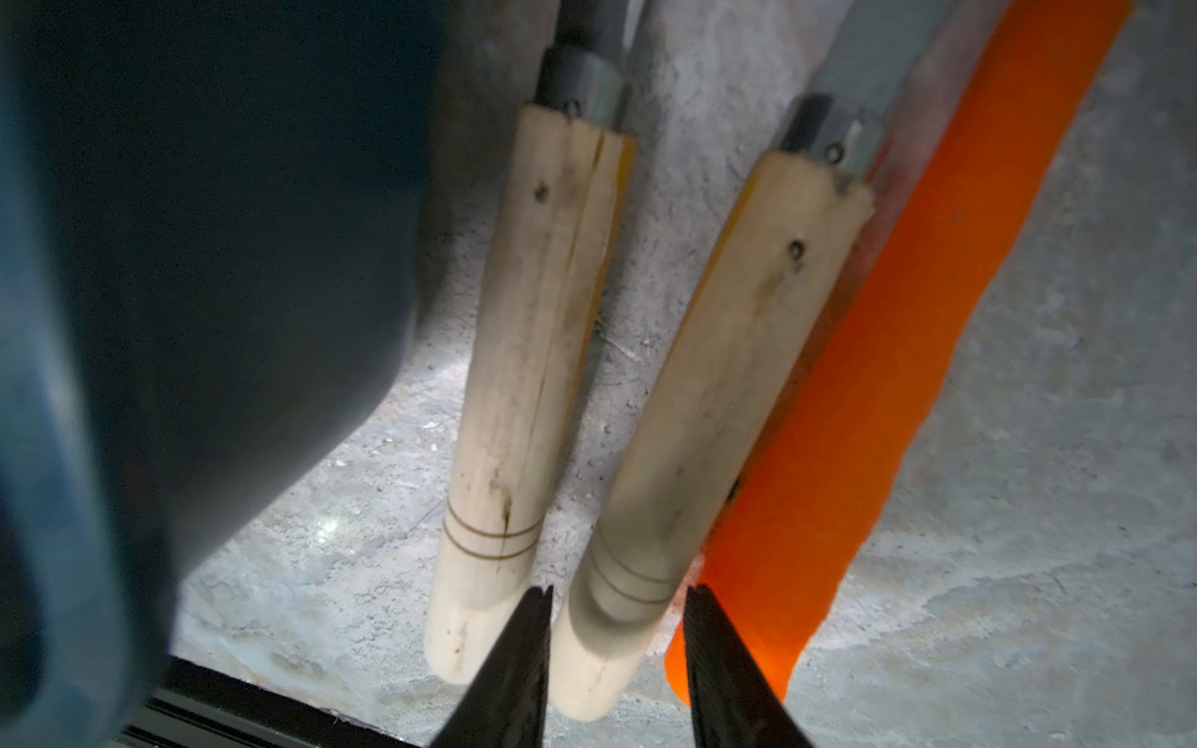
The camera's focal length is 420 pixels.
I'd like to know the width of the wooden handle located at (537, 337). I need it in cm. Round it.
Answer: Something like 2 cm.
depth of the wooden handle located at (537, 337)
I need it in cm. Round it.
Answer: Close to 8 cm.
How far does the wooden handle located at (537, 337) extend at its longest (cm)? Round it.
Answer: 12 cm end to end.
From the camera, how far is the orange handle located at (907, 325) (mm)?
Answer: Somewhere near 72 mm.
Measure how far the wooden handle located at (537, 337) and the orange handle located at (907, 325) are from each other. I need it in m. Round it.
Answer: approx 0.06 m
